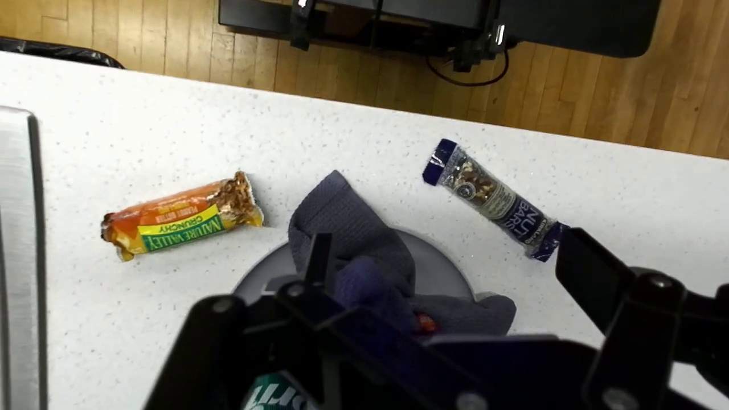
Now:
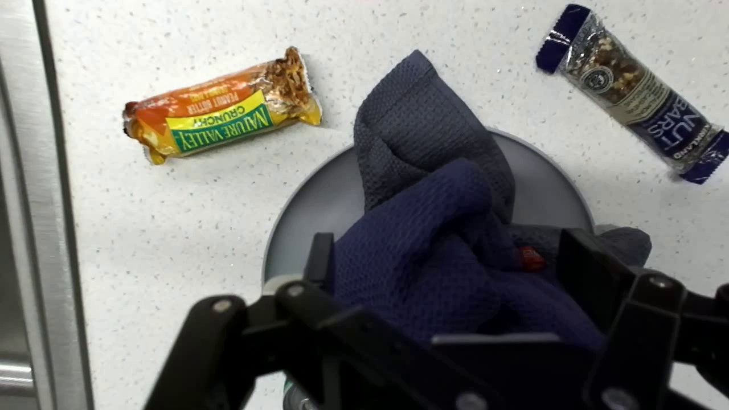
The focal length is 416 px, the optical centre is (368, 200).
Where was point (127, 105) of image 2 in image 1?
[105, 216]
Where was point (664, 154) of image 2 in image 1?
[519, 240]
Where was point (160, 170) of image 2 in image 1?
[127, 264]
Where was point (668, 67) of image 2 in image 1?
[516, 179]
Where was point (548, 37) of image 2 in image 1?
[429, 161]
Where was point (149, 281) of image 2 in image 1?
[111, 357]
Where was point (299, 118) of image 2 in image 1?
[246, 222]
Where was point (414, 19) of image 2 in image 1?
[333, 148]
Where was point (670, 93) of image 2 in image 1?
[515, 199]
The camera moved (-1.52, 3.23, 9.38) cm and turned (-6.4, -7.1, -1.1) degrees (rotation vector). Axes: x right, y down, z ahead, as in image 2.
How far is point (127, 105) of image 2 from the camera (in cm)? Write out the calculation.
Same point in image 1: (105, 216)
Lens distortion: small
Without the rotation = (105, 216) rotated by (6.4, 7.1, 1.1) degrees = (172, 166)
Disparity in y = 166 − 105 = 61 px
Pixels from centre = 166 − 200 = -34 px
Depth = (focal length × move down − pixels from centre × move ahead) ÷ disparity = (416 × 3.23 − (-34) × 9.38) ÷ 61 = (1343.68 − (-318.92)) ÷ 61 = 1662.6 ÷ 61 = 27.3 cm
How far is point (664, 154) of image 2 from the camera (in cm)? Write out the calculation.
Same point in image 1: (519, 240)
Lens distortion: small
Without the rotation = (519, 240) rotated by (6.4, 7.1, 1.1) degrees = (579, 198)
Disparity in x = 579 − 664 = -85 px
Pixels from centre = 579 − 368 = 211 px
Depth = (focal length × move right − pixels from centre × move ahead) ÷ disparity = (416 × (-1.52) − 211 × 9.38) ÷ (-85) = (-632.32 − 1979.18) ÷ (-85) = -2611.5 ÷ (-85) = 30.7 cm
